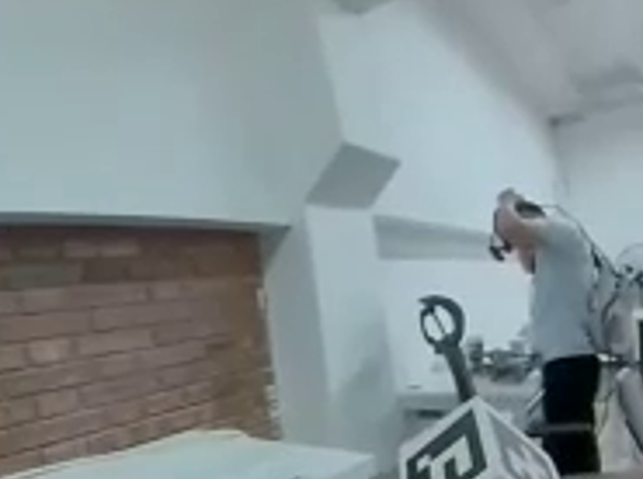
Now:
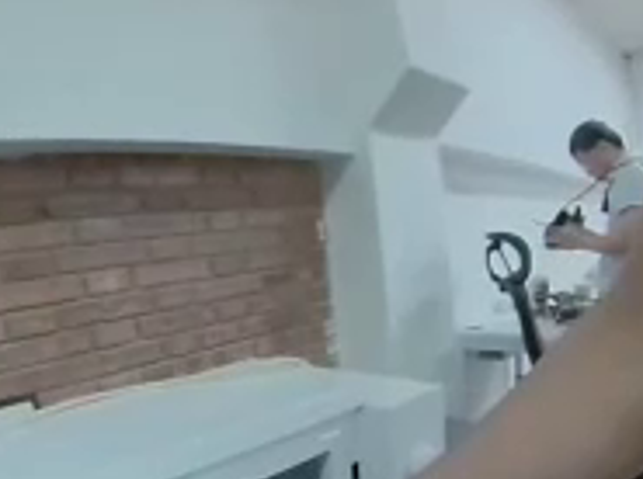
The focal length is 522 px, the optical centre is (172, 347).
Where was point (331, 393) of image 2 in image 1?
[267, 466]
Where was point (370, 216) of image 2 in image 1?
[308, 285]
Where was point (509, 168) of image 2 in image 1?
[440, 234]
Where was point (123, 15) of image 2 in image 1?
[69, 92]
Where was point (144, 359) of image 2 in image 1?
[86, 429]
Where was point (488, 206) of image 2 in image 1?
[421, 271]
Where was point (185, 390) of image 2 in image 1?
[125, 464]
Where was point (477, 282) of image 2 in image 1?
[413, 345]
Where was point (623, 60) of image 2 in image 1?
[550, 126]
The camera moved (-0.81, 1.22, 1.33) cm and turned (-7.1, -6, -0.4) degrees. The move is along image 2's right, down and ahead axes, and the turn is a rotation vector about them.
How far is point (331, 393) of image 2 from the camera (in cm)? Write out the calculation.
Match in image 1: (267, 466)
Lens distortion: small
With the camera's turn undone = (267, 466) rotated by (7.1, 6, 0.4) degrees = (322, 402)
Shift in x = 322 − 331 = -9 px, too small to triangulate
Estimated depth ≈ 53.0 cm
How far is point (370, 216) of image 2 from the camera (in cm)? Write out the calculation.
Match in image 1: (308, 285)
Lens distortion: too large to triangulate
Estimated depth ≈ 145.1 cm
